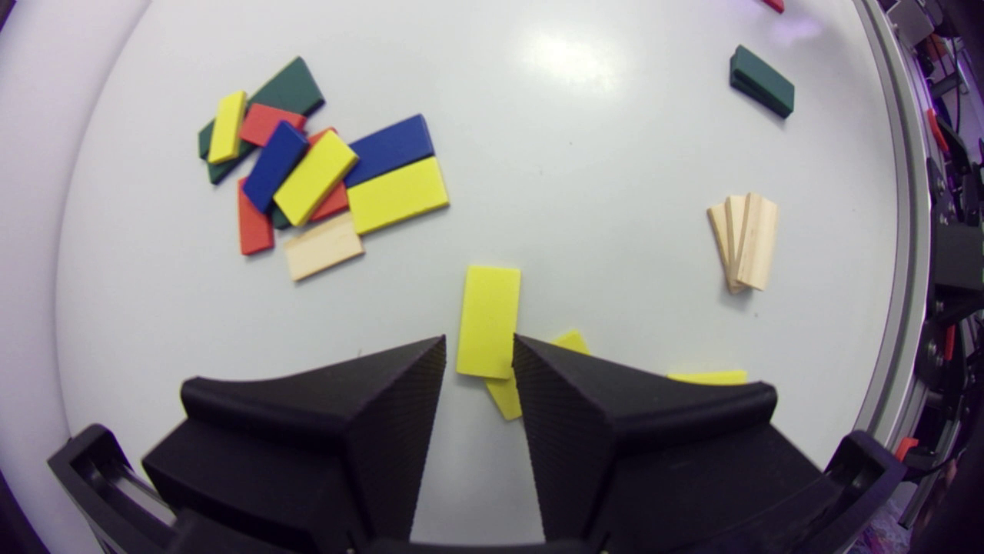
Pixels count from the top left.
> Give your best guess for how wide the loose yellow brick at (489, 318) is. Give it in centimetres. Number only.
2.1
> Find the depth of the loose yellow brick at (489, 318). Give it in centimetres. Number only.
13.2
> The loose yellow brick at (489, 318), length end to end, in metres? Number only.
0.042
